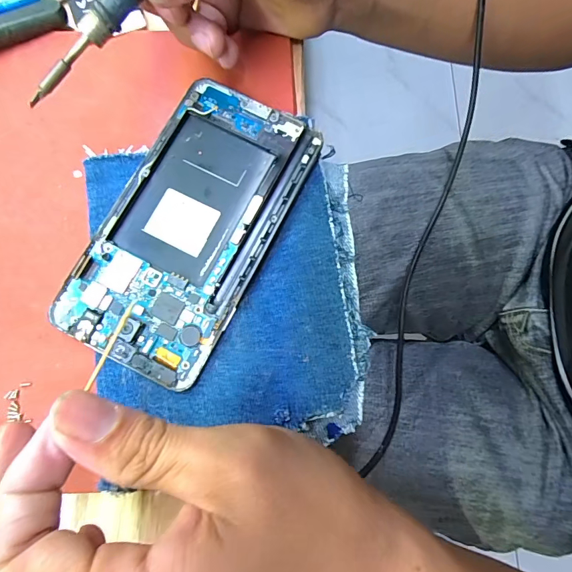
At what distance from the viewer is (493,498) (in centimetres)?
29.2

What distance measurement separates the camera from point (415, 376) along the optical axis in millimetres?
324

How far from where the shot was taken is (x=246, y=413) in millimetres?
176

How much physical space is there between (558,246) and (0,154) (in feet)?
1.256

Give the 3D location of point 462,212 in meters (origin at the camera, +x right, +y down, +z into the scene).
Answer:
(0.134, -0.056, 0.291)

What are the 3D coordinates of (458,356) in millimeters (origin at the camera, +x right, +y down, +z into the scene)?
(160, 65, 355)

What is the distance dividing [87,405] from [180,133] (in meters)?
0.144

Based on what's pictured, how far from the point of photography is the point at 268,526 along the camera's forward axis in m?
0.108

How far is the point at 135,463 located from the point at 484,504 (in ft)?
0.950

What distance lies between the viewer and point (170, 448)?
11.6 centimetres

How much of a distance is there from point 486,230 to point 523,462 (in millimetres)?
181

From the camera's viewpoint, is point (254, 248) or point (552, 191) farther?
point (552, 191)

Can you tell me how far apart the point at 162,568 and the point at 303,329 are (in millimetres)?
110

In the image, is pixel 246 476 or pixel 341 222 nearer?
pixel 246 476

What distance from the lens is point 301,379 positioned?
7.13 inches

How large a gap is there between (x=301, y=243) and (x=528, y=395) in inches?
10.34

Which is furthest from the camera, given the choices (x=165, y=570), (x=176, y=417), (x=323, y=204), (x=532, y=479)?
(x=532, y=479)

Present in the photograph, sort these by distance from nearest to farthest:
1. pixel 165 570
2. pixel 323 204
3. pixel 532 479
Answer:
pixel 165 570 < pixel 323 204 < pixel 532 479

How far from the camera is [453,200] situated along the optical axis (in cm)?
29.0

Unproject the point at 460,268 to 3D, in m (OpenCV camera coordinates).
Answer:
(0.136, -0.014, 0.300)

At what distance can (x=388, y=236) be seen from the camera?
0.883 ft

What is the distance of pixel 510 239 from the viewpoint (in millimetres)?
312

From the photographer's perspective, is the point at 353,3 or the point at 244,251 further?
the point at 353,3
